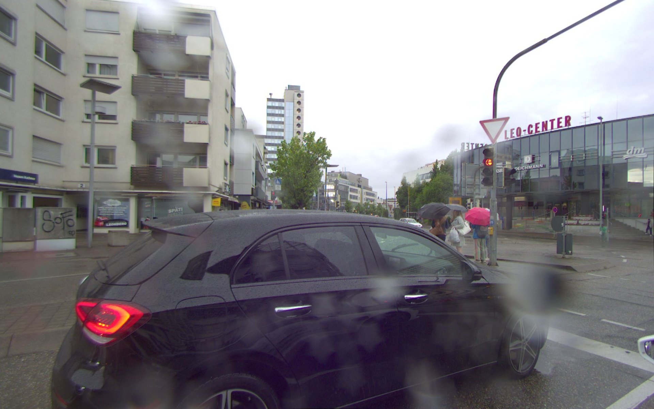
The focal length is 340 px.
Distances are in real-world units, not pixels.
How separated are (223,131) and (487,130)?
70.7 ft

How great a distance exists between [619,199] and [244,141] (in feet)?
140

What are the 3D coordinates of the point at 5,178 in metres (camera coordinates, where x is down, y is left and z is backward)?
(-1.35, 16.18, -16.76)

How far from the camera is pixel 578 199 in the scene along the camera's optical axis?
3590cm

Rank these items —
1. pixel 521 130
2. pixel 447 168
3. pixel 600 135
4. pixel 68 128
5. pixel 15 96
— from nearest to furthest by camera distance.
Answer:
1. pixel 521 130
2. pixel 15 96
3. pixel 68 128
4. pixel 600 135
5. pixel 447 168

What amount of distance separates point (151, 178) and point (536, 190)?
45819 millimetres

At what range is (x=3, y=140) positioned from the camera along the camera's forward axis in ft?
54.9

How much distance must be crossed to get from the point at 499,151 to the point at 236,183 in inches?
1025

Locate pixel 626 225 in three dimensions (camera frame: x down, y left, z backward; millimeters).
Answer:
(1994, -33434, -37776)

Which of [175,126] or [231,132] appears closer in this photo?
[175,126]

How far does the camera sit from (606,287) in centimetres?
692

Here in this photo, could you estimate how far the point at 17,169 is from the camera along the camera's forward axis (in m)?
17.1

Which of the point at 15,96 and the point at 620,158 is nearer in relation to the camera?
the point at 15,96

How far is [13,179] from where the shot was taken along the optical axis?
17147 mm

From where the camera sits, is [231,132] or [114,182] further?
[231,132]

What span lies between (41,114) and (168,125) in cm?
658

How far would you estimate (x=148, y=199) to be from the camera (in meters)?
22.2

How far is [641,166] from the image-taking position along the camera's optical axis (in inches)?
1329

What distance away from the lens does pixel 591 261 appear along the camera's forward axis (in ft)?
34.3

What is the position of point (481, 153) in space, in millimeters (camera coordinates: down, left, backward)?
(-1540, -4551, -10013)

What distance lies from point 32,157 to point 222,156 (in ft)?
37.2

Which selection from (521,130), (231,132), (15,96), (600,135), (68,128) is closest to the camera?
(521,130)

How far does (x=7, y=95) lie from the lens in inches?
661
